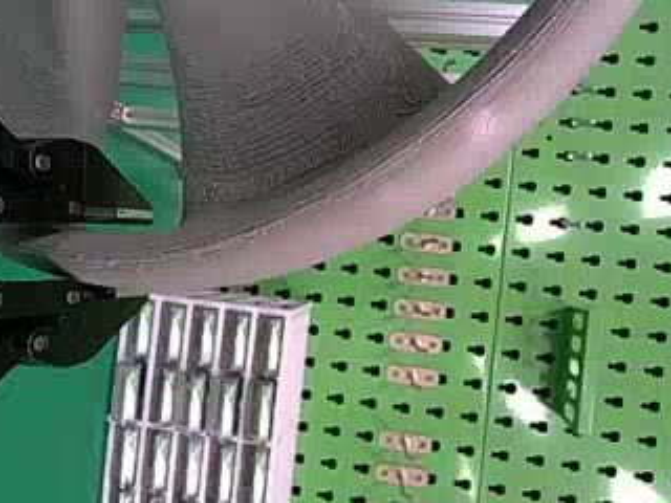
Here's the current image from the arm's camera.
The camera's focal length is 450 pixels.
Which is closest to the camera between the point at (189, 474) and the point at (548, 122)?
The point at (189, 474).
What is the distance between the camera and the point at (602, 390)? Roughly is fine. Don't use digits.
Sixty centimetres.
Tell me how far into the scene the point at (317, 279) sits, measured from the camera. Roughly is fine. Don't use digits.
Sixty-five centimetres.
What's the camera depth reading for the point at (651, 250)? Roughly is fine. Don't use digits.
Sixty-six centimetres.
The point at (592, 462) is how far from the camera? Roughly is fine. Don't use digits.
Sixty centimetres.
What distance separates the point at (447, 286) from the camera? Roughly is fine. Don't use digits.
Sixty-three centimetres.
